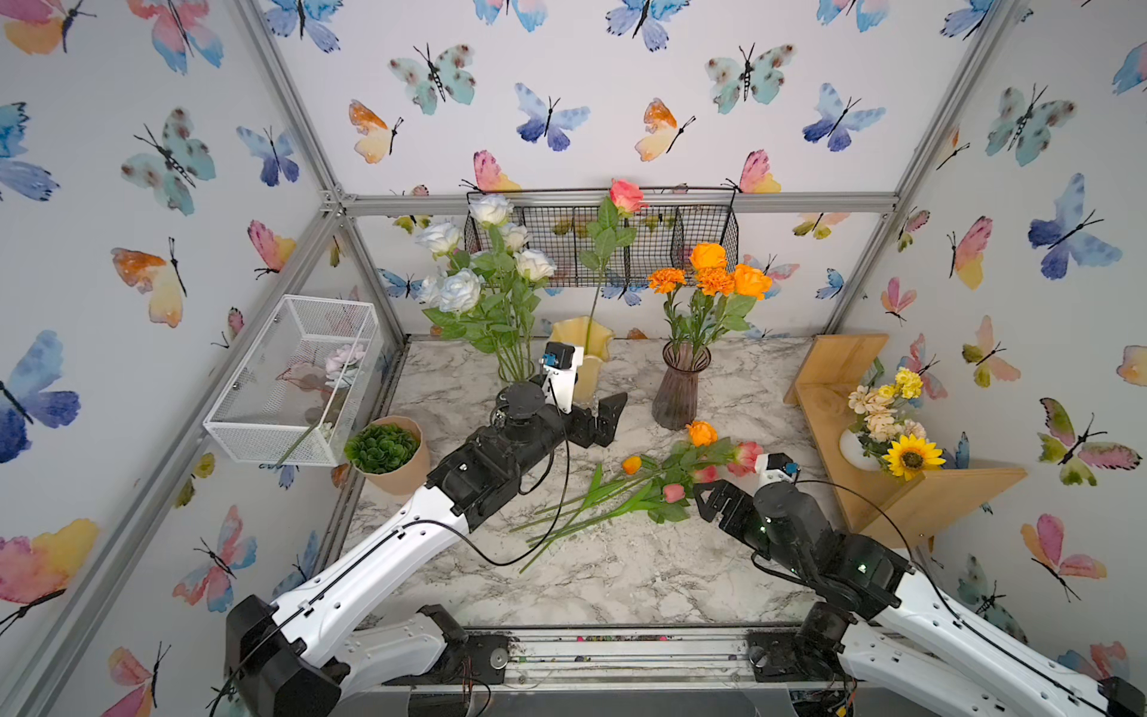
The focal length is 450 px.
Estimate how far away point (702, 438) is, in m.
0.99
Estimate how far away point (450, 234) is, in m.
0.77
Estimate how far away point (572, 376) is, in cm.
59.7
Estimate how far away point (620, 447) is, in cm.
102.4
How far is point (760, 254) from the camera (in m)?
1.08
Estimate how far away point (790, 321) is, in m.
1.22
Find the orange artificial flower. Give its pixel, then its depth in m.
(750, 284), 0.814 m
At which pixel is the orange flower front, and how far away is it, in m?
(711, 281), 0.819 m
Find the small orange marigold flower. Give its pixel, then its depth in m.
(664, 280), 0.849 m
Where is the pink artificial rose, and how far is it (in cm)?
(610, 228), 85.2 cm
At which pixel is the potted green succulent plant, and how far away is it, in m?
(392, 453), 0.877 m
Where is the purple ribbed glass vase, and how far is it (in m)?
(675, 401), 0.997 m
